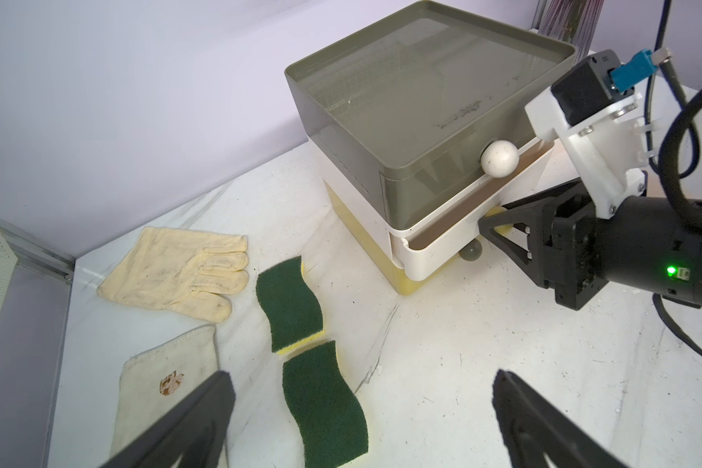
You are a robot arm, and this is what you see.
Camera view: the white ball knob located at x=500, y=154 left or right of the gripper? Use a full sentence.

To center on the white ball knob located at x=500, y=154, the arm must translate right.

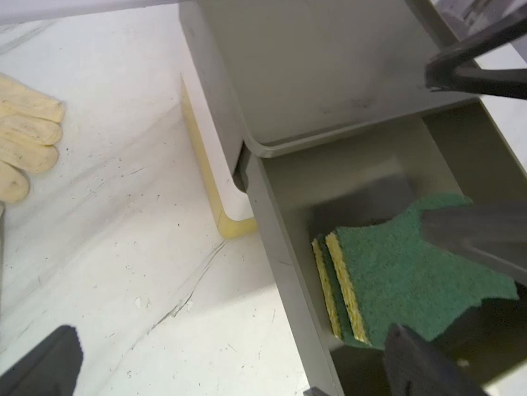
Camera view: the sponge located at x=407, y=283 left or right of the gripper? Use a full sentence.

To center on the sponge located at x=407, y=283, the arm must translate right.

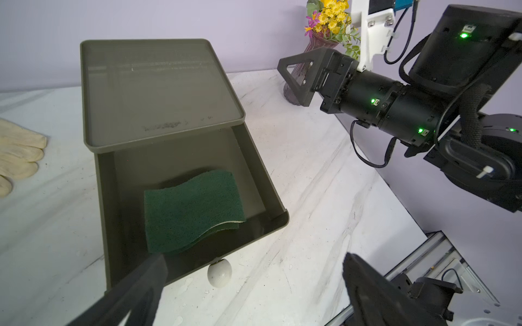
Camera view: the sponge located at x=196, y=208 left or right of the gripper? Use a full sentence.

To center on the sponge located at x=196, y=208, the arm must translate left.

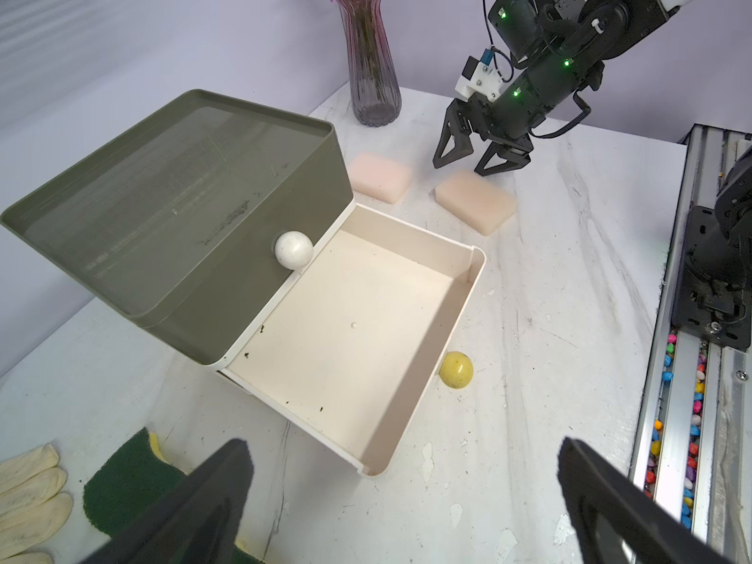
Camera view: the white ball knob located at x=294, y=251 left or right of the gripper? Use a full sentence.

To center on the white ball knob located at x=294, y=251, the arm must translate left.

